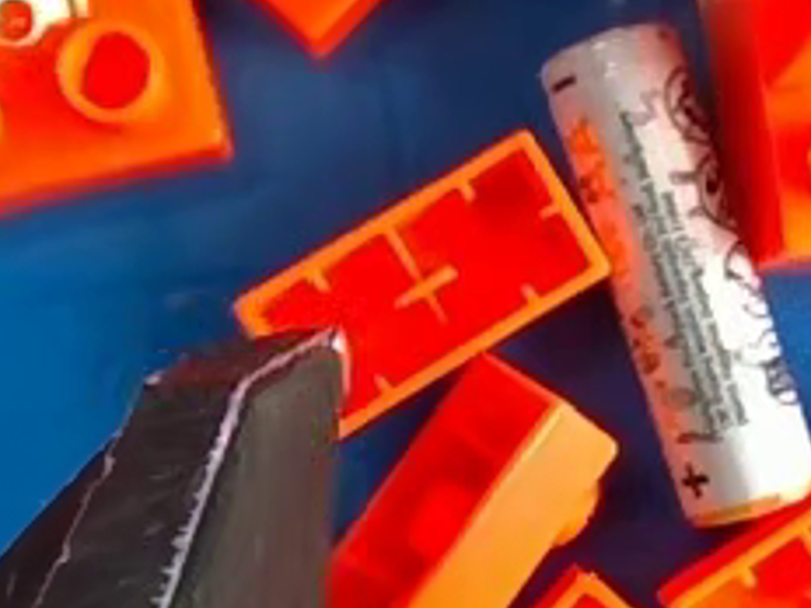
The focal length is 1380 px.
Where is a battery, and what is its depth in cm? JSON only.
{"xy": [627, 106], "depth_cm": 14.0}
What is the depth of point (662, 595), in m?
0.142
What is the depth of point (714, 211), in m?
0.142
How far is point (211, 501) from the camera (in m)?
0.074
